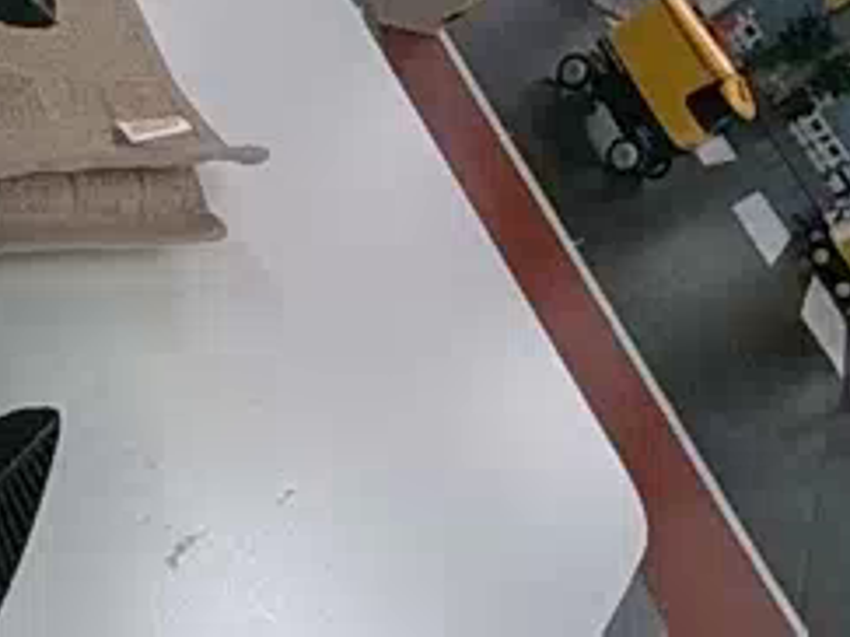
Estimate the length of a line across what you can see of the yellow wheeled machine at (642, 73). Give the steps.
Actual size ≈ 73.4 cm
Edge pixels: (613, 31), (695, 149)
Size in pixels = √((695 − 613)² + (149 − 31)²) = 144 px
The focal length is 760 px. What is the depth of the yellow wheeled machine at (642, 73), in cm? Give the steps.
Distance from the camera = focal length × actual size ÷ size in pixels = 760 × 73.4 ÷ 144 = 387.4 cm
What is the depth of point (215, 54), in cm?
39.4
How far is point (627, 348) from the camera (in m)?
2.89
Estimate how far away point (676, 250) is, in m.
4.16
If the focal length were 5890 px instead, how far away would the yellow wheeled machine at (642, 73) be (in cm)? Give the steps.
Distance from the camera = focal length × actual size ÷ size in pixels = 5890 × 73.4 ÷ 144 = 3002.3 cm
